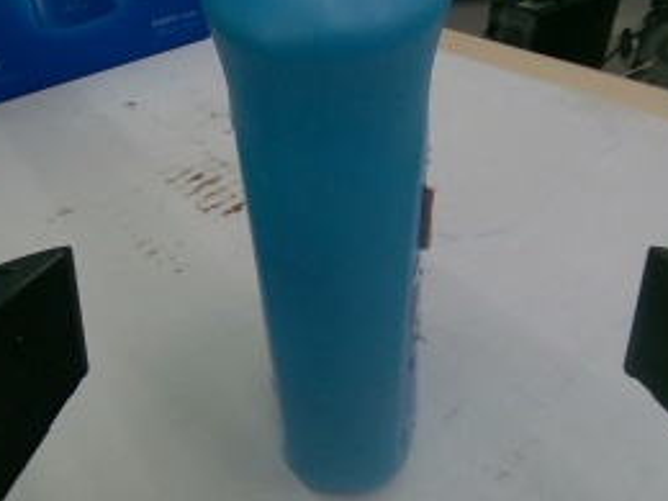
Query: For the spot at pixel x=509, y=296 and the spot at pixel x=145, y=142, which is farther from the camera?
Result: spot at pixel x=145, y=142
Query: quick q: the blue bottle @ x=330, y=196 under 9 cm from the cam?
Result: Nope.
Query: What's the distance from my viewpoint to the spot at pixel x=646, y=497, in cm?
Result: 18.3
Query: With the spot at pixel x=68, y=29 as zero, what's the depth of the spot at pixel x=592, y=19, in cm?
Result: 114.0
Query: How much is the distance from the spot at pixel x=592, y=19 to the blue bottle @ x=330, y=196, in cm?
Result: 176.8
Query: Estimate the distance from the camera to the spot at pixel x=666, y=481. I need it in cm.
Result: 18.7
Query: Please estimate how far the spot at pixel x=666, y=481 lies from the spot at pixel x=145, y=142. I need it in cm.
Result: 34.2
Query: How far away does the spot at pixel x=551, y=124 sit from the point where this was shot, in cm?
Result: 37.3
